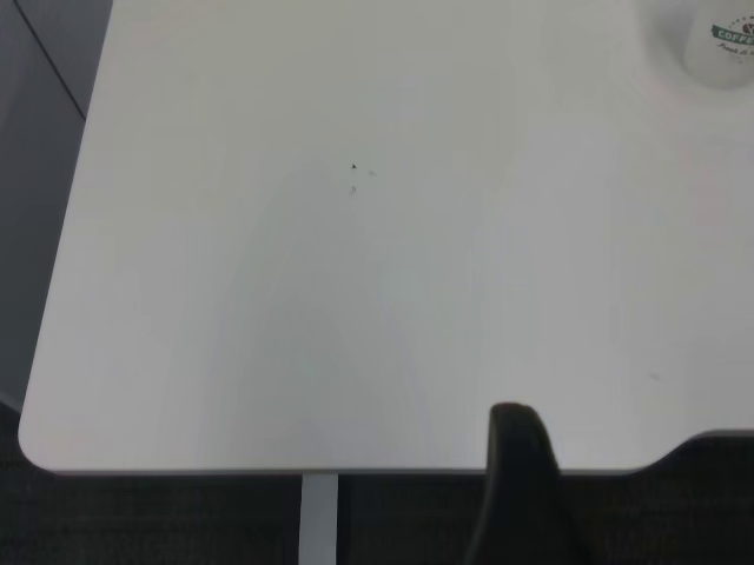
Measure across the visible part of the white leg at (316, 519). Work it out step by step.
Physical size ≈ 6.2 cm
Edges: (300, 519), (336, 520)
Size in pixels = √((336 - 300)² + (520 - 519)²) = 36 px
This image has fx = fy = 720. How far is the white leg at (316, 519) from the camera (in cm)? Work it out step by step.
Depth = focal length × physical size / size in pixels = 720 × 6.2 / 36 = 124.0 cm
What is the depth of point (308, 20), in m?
0.631
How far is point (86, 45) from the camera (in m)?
1.049
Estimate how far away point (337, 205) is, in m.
0.548
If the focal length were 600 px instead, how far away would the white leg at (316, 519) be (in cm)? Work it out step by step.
Depth = focal length × physical size / size in pixels = 600 × 6.2 / 36 = 103.3 cm
